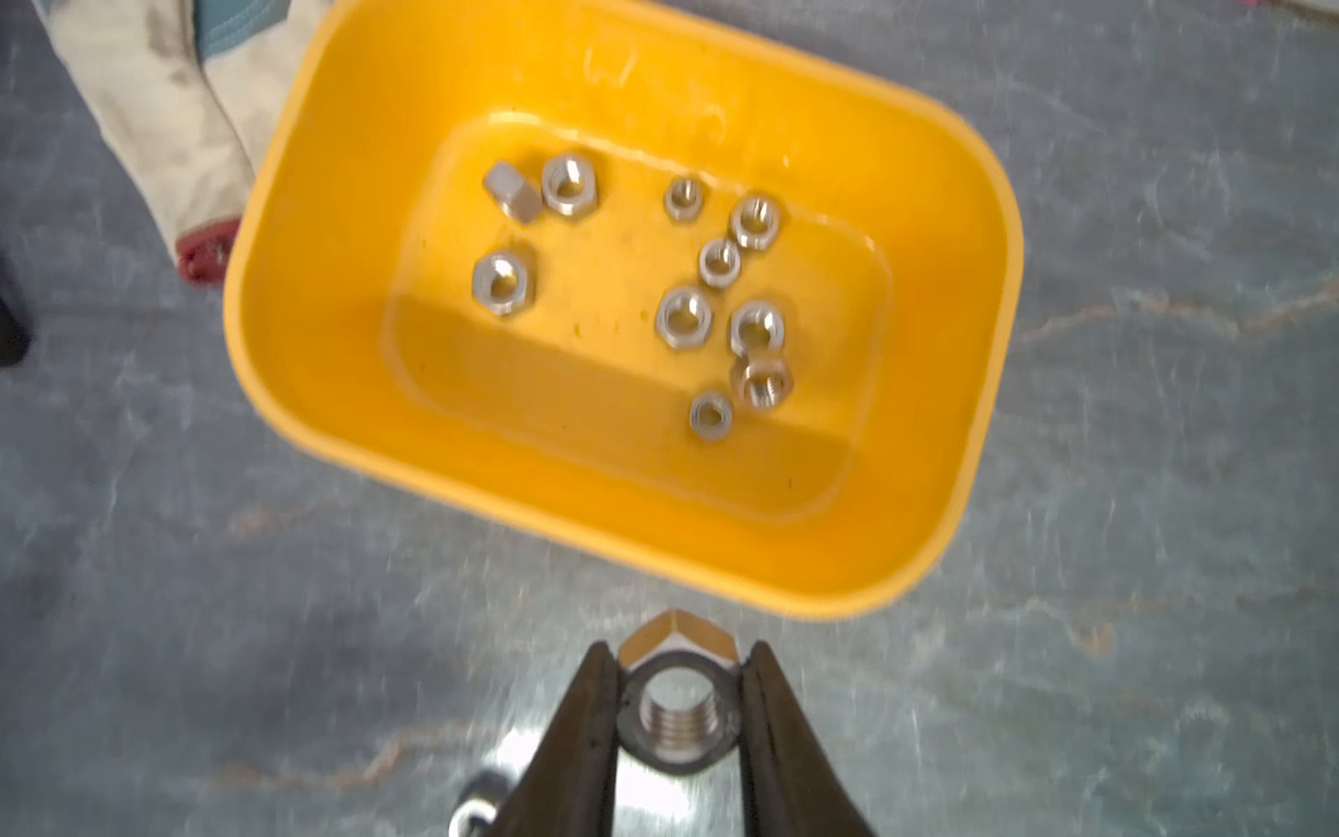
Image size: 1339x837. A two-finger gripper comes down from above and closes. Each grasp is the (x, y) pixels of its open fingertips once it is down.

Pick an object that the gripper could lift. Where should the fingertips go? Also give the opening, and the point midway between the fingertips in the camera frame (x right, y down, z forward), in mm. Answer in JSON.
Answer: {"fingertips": [[443, 282], [570, 291]], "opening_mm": 56, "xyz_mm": [-73, -50, 208]}

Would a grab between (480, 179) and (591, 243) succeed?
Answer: Yes

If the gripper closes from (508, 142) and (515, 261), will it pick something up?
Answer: Yes

